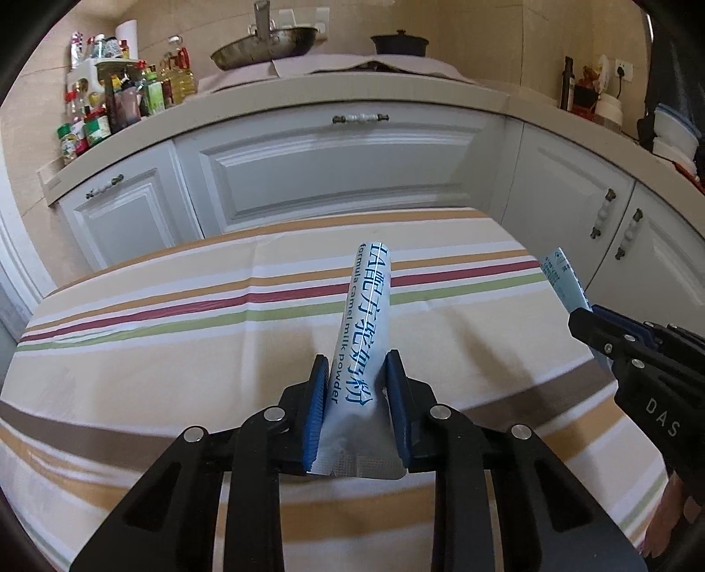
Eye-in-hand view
the white milk powder sachet seen at 361,334 distance to camera: 10.4 centimetres
the striped tablecloth seen at 176,343 distance to camera: 17.9 centimetres
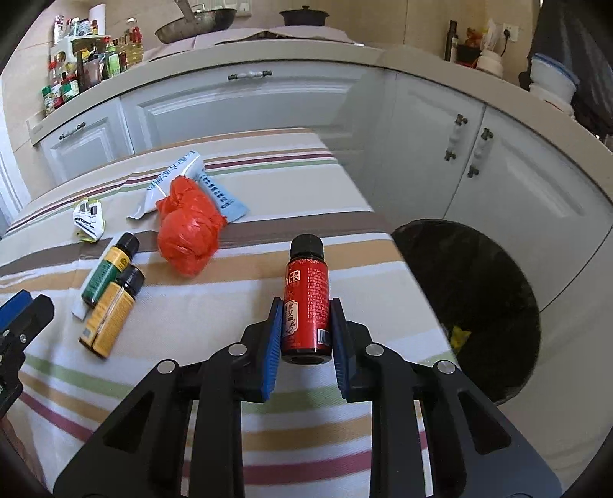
the striped bench seen at 230,299 distance to camera: 14.4 centimetres
the red bottle seen at 307,299 distance to camera: 10.9 centimetres
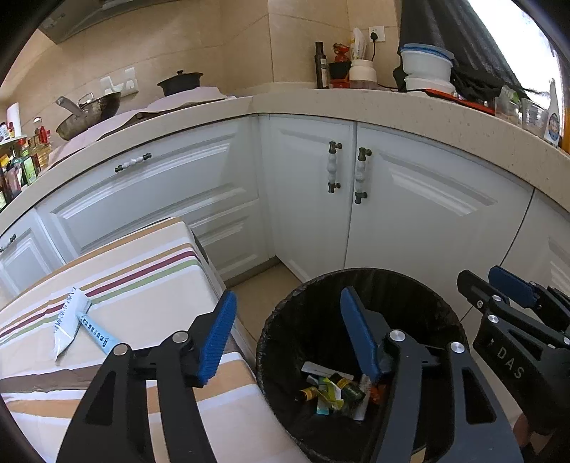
the striped table seen at 150,271 distance to camera: 23.6 centimetres
the surface at 200,330 distance to camera: 8.0 centimetres
